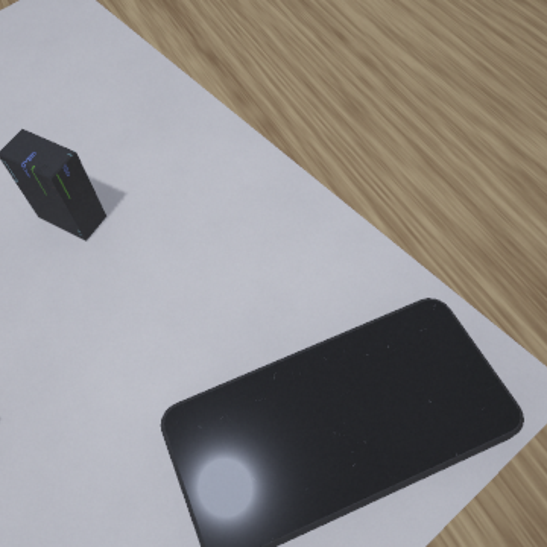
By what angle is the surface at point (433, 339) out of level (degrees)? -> 0°
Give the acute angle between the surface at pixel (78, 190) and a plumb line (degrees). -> 0°
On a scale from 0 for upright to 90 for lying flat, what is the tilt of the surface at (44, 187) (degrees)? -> 0°
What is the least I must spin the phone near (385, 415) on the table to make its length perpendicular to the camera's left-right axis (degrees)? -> 68°
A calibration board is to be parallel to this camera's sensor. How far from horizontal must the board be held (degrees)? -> 30°
